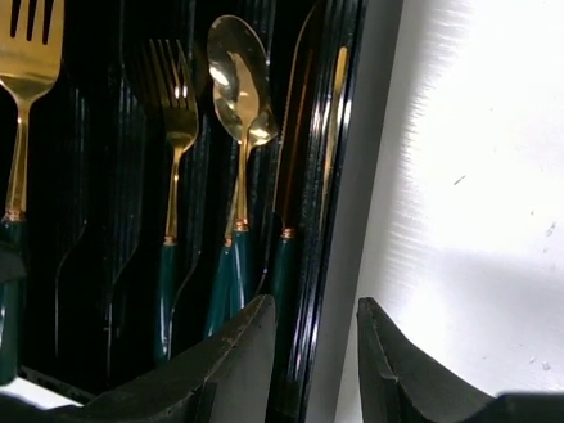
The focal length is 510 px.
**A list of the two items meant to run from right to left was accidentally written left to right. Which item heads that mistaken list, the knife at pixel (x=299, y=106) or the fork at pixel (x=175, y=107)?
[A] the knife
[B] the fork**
[B] the fork

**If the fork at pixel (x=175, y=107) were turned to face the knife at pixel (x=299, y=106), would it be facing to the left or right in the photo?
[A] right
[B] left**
[A] right

